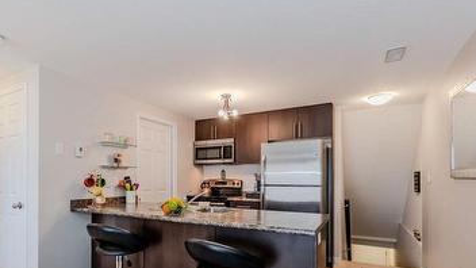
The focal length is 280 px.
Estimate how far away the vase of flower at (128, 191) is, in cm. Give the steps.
Endpoints: (124, 175), (136, 204)
True span ≈ 37.7 cm
Span in pixels = sqrt((136 - 124)^2 + (204 - 175)^2) = 31 px
Distance = focal length * true span / span in pixels = 280 * 37.7 / 31 = 340.5 cm
